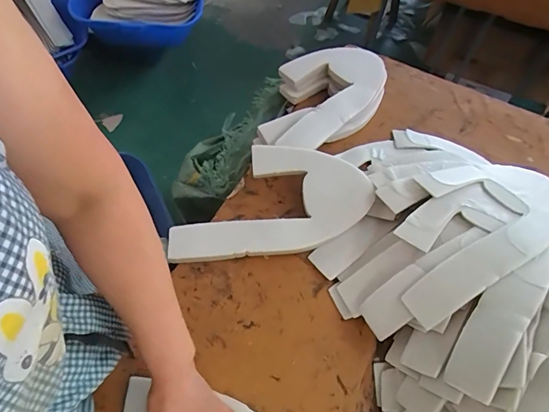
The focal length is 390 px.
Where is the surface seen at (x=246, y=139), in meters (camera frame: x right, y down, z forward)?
(-0.059, -0.140, 0.831)

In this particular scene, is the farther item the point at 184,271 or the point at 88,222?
the point at 184,271

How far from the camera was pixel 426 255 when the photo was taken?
545mm

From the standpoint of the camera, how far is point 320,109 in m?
0.73

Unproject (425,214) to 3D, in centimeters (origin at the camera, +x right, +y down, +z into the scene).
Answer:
(22.4, 1.3, 58.5)

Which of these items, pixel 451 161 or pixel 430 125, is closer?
pixel 451 161

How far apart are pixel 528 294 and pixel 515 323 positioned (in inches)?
1.74

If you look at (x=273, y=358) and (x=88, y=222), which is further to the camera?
(x=273, y=358)

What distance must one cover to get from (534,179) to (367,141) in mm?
286

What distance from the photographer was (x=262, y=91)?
87.6 centimetres

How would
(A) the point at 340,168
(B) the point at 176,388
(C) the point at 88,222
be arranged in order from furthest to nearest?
(A) the point at 340,168 → (B) the point at 176,388 → (C) the point at 88,222

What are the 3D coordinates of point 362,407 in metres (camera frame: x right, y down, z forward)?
(0.117, 0.267, 0.520)

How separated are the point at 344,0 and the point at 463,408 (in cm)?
189.0

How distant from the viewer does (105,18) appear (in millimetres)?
1491

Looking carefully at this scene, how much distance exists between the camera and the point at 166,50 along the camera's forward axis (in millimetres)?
1515

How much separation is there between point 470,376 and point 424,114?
1.824 ft

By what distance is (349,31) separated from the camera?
196.7cm

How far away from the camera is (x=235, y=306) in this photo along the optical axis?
58.4cm

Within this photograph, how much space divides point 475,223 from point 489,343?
0.577ft

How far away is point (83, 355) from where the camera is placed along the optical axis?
1.272 feet

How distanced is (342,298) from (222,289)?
0.18 m

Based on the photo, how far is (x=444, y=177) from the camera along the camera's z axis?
62.5 centimetres

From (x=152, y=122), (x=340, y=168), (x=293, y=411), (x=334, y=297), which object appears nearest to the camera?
(x=293, y=411)
